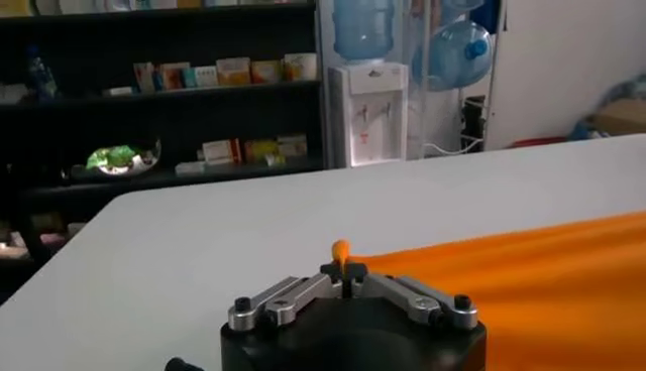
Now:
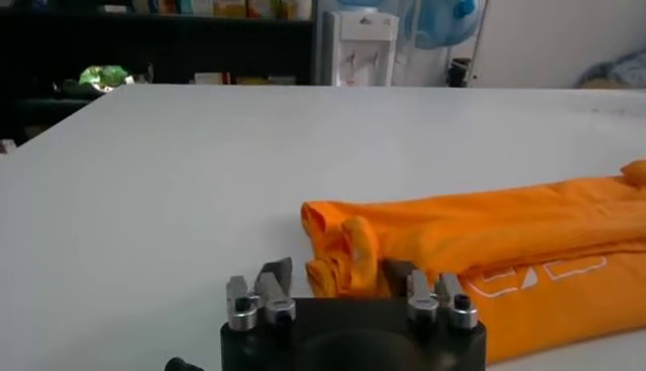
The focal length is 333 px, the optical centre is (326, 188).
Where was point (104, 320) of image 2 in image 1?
out of view
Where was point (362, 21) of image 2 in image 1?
[371, 74]
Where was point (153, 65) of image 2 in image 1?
[161, 139]
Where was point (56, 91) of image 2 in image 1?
[64, 178]
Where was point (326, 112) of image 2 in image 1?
[370, 212]
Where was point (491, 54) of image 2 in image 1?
[503, 89]
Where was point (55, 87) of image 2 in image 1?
[63, 174]
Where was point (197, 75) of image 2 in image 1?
[205, 145]
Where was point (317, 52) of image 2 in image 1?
[326, 109]
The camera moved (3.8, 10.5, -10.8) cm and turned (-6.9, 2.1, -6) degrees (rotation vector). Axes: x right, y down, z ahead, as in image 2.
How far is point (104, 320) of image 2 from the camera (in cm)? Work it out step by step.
Match in image 1: out of view, so can't triangulate
Depth by eye ≈ 19.0 cm
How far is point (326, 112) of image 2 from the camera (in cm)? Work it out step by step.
Match in image 1: (370, 212)
Lens distortion: small
Without the rotation = (370, 212) rotated by (6.9, -2.1, 6) degrees = (357, 176)
Shift in y = 176 − 112 = 64 px
Pixels from centre = 176 − 188 = -12 px
Depth = (focal length × move down − pixels from centre × move ahead) ÷ shift = (333 × 10.5 − (-12) × (-10.8)) ÷ 64 = (3496.5 − 129.6) ÷ 64 = 3366.9 ÷ 64 = 52.6 cm
